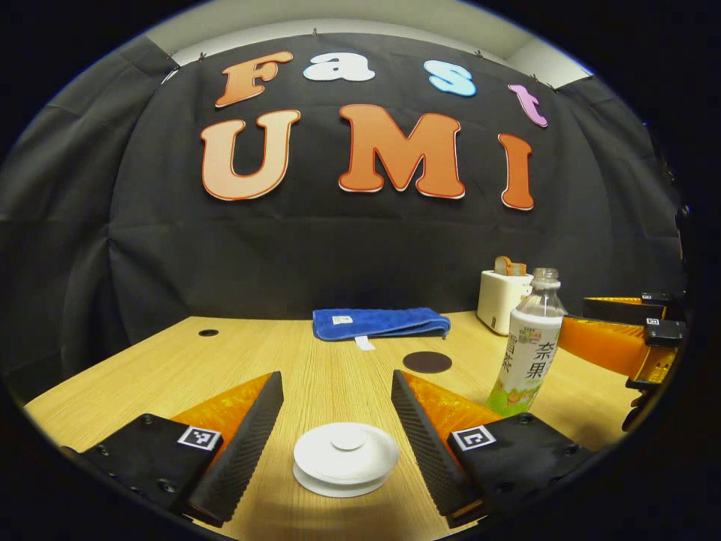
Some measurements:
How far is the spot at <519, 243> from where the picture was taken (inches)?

I'd say 26.0in.

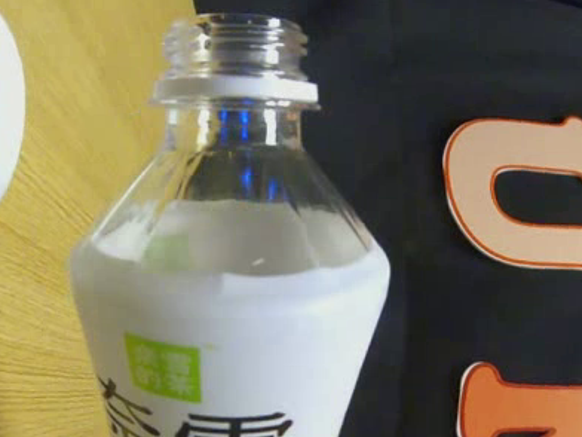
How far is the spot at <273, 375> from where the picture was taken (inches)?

I'd say 2.9in.

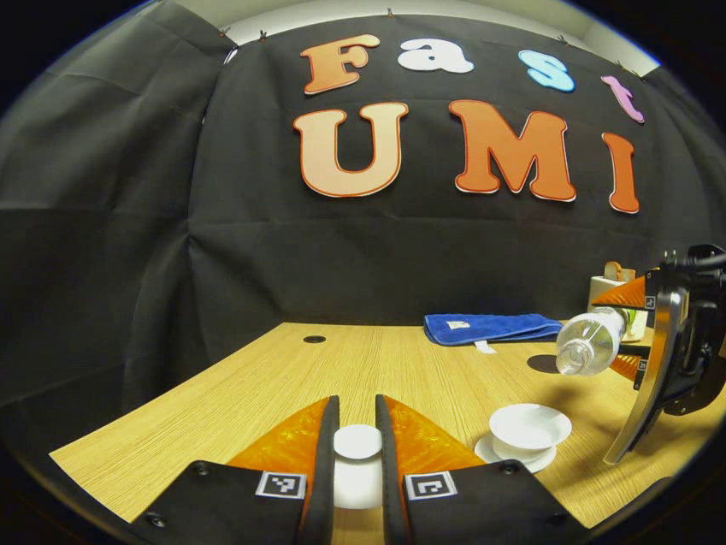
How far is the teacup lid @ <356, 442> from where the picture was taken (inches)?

I'd say 3.6in.

